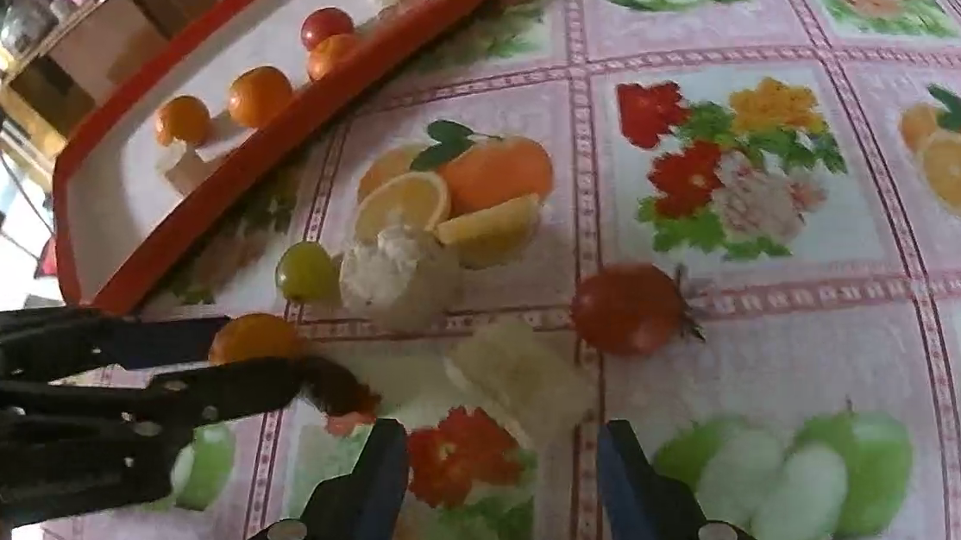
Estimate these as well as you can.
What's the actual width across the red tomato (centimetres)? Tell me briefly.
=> It measures about 3.3 centimeters.
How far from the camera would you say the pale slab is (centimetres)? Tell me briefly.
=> Estimated at 14.1 centimeters.
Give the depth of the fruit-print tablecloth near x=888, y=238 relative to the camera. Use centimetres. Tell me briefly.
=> It's about 15.2 centimeters away.
